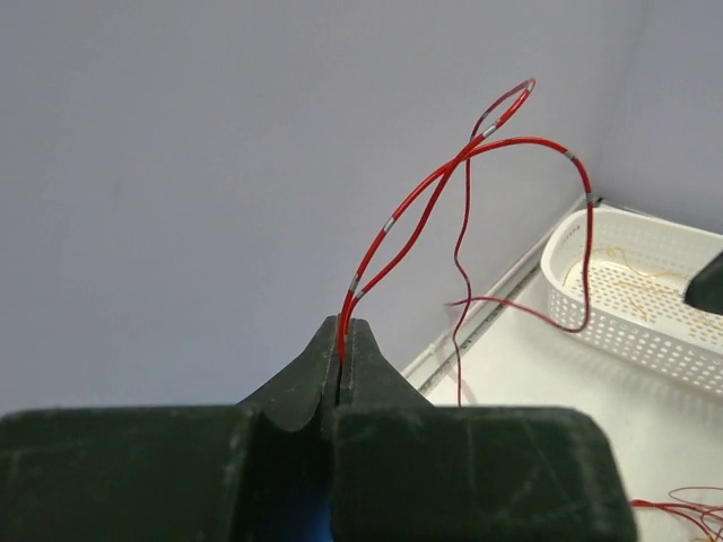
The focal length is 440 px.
Along the camera's viewing axis, the spot at 698,320 is 23.5 inches out.
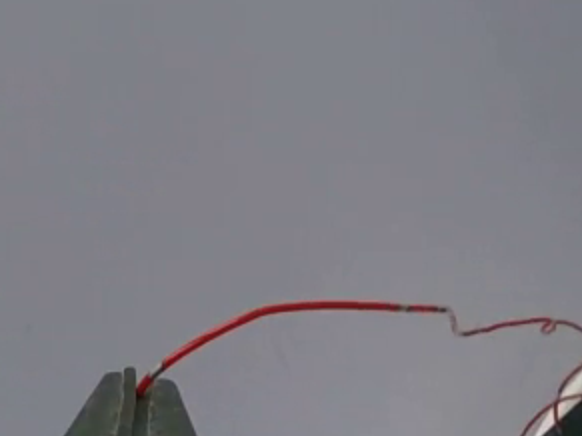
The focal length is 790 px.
Along the camera's viewing axis, the spot at 165,101 is 22.7 inches out.
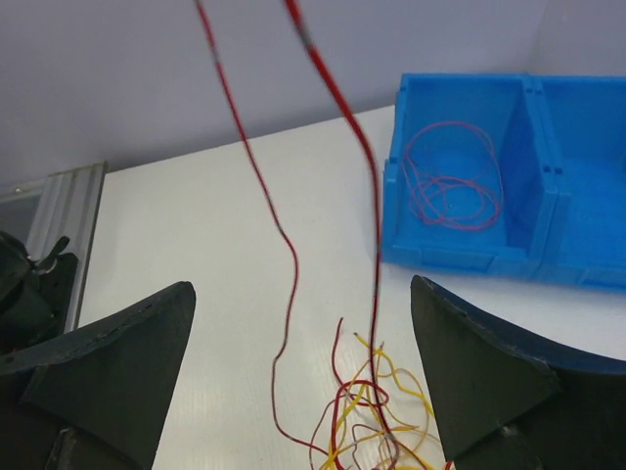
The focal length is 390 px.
Along the camera's viewing axis, the spot at 331,215 is 19.6 inches out.
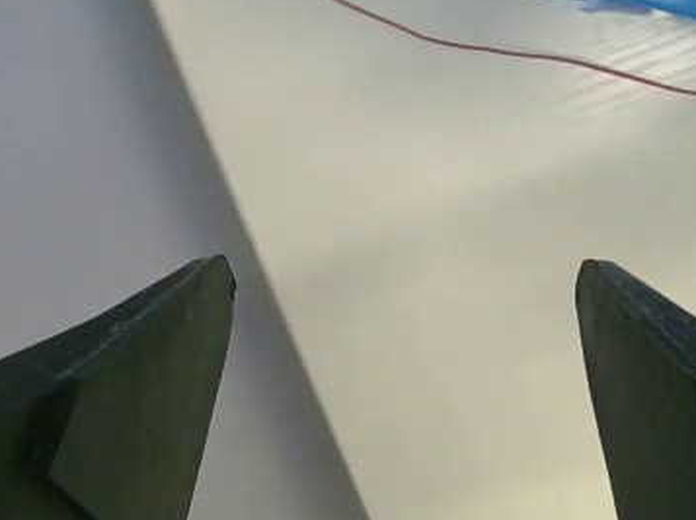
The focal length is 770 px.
Along the camera's viewing axis, the spot at 388,22 is 11.1 inches out.
